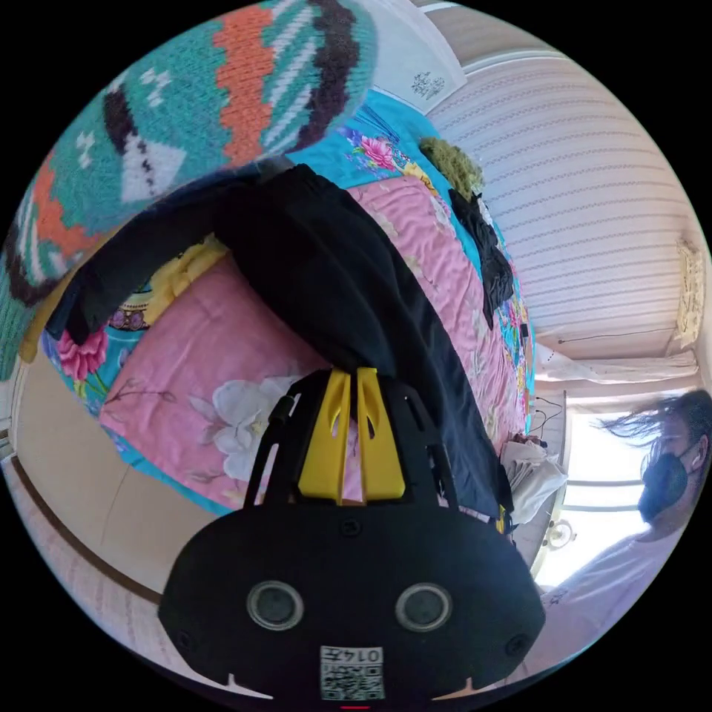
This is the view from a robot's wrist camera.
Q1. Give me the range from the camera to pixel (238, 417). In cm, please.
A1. 20.2

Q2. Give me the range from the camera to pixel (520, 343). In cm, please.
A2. 117.9

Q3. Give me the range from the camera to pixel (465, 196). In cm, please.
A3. 78.0

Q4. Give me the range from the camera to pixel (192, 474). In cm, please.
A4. 17.4

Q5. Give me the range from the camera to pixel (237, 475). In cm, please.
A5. 19.8

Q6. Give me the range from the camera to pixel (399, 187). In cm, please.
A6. 45.5

